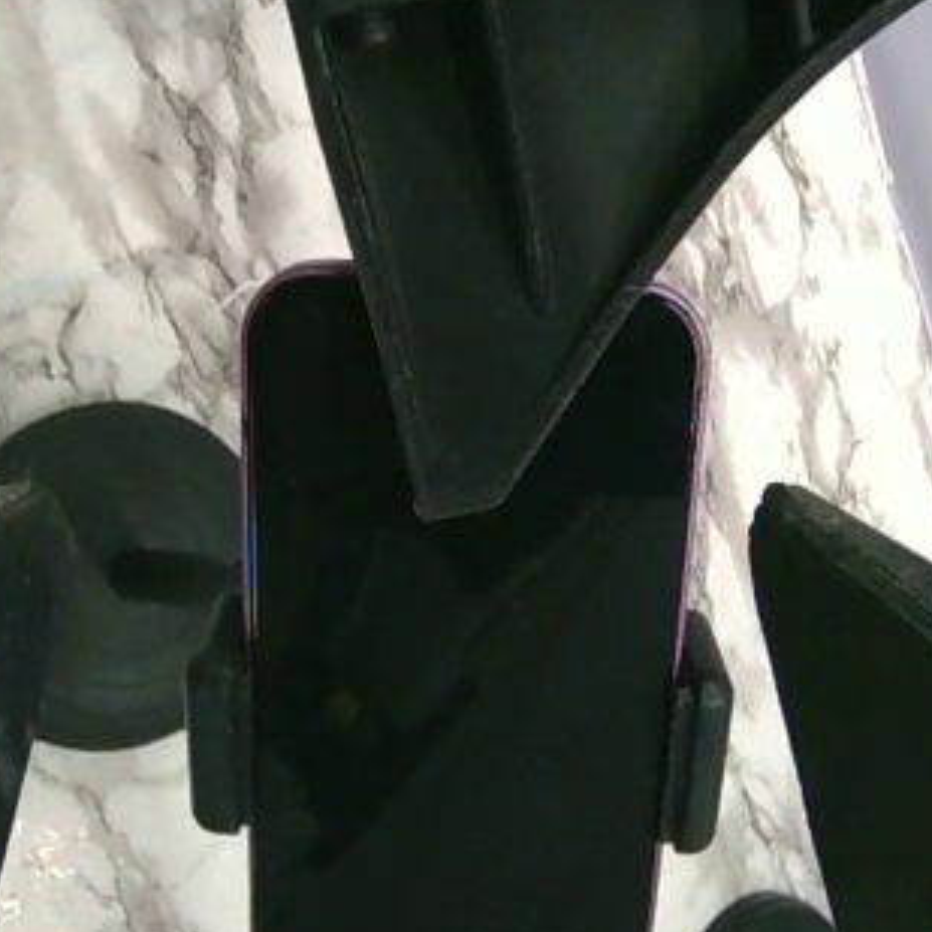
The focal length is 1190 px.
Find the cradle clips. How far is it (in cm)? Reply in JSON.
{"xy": [218, 725], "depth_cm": 19.2}
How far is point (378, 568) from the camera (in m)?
0.187
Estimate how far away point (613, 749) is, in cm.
19.4
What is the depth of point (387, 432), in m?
0.181
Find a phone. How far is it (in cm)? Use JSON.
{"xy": [472, 891], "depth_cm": 20.2}
